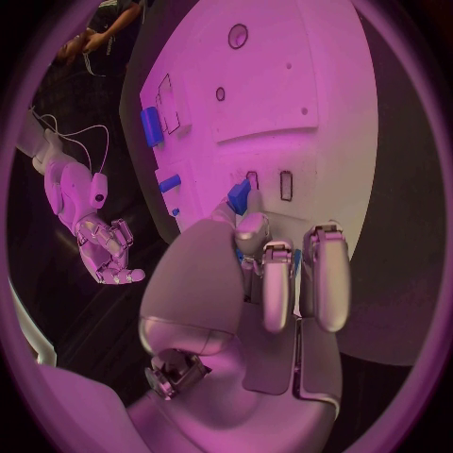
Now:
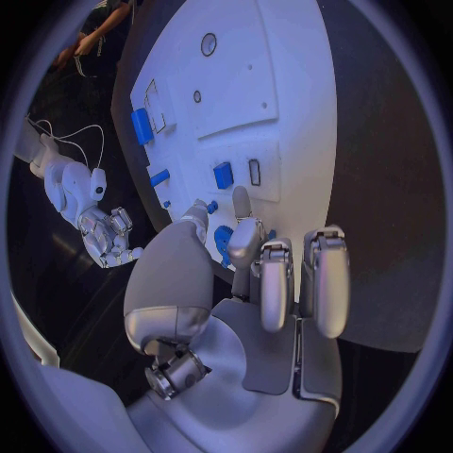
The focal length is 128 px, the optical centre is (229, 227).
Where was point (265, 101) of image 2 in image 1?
[306, 106]
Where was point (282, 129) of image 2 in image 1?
[321, 140]
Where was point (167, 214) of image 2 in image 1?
[175, 223]
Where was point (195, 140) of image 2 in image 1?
[215, 143]
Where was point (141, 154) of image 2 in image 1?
[149, 156]
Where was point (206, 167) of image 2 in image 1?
[225, 175]
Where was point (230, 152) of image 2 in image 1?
[258, 160]
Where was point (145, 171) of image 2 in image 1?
[153, 175]
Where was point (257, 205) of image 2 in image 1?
[284, 221]
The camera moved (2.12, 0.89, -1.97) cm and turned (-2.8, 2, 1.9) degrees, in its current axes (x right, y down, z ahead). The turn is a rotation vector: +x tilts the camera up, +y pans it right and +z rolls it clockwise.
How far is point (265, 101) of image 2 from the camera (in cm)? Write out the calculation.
In image 1: (306, 106)
Lens distortion: too large to triangulate
Estimated depth ~ 8.7 cm
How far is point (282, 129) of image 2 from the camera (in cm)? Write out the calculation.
In image 1: (321, 140)
Lens distortion: too large to triangulate
Estimated depth ~ 9.8 cm
